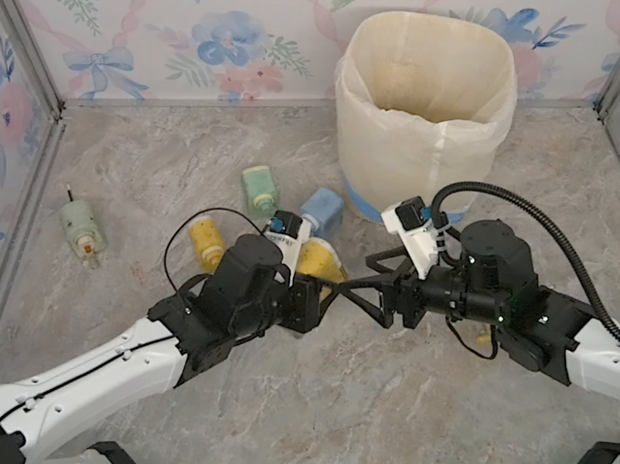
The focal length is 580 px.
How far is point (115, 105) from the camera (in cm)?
124.2
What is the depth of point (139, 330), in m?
0.577
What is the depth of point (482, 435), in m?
0.824
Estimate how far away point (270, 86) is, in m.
1.234
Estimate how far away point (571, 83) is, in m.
1.240
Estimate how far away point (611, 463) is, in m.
0.658
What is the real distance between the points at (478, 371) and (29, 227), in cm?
81.7
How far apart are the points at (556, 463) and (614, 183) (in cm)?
54.7
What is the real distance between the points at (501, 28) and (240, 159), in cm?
56.9
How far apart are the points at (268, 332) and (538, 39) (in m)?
0.815
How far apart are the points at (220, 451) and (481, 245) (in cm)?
47.8
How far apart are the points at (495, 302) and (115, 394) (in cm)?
39.1
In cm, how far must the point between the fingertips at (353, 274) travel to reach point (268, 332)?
13.7
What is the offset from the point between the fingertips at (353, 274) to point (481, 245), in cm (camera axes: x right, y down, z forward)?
12.1, -6.0, -15.1
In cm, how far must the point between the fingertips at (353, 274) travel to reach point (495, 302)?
20.2
